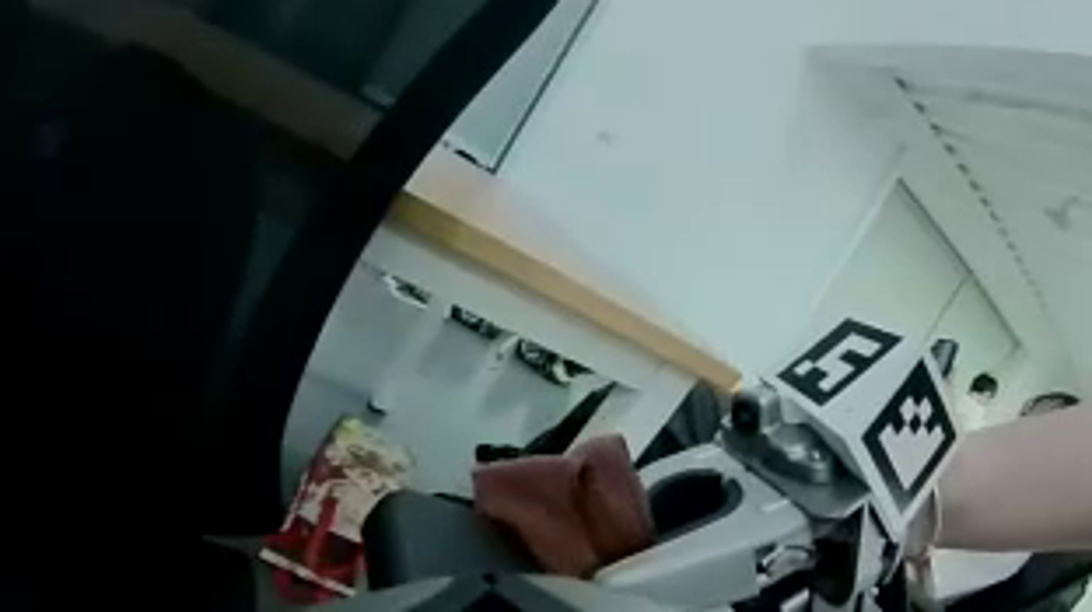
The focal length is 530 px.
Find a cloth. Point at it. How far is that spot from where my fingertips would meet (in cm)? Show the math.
Where the fingertips would meet: pixel (524, 561), depth ≈ 11.0 cm
Cloth: pixel (579, 508), depth ≈ 22.0 cm
Forward = object depth - fingertip depth = 22.0 - 11.0 = 11.0 cm
Right of the fingertips ≈ 3.2 cm
Down from the fingertips ≈ 2.9 cm
Distance = √(forward² + right² + down²) = √(11.0² + 3.2² + 2.9²) = 11.8 cm
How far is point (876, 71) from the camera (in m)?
2.647
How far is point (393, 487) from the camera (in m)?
1.052
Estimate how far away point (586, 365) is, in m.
0.472
